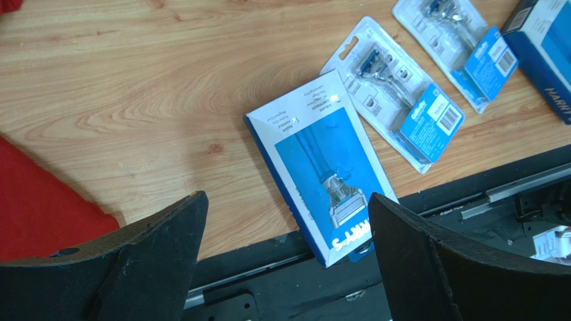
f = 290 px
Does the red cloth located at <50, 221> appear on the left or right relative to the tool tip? left
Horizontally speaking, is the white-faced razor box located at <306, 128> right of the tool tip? yes
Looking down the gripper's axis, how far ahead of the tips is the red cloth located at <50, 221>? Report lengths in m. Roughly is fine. 0.04 m
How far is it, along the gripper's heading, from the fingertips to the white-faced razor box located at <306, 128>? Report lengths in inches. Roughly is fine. 6 in
